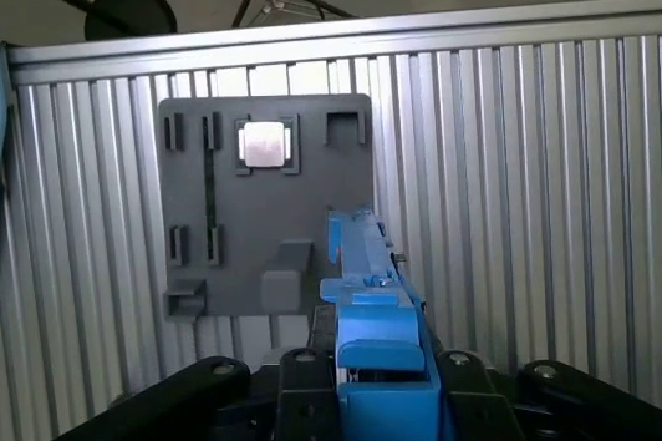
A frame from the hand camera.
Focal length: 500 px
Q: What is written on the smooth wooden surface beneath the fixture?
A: The surface is ribbed and metallic, not smooth wood.
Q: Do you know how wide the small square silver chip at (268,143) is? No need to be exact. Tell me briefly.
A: Approximately 43 millimetres.
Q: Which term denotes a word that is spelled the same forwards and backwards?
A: A palindrome.
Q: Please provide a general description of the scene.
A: A dark grey moulded fixture rests on a ribbed, silvery metallic surface and holds a small square silver piece near its top. In the foreground, a bright blue device is positioned among black gripper parts. Some dark objects are partly visible beyond the far edge of the surface.
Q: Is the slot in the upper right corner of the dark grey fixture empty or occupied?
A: It appears to be empty.
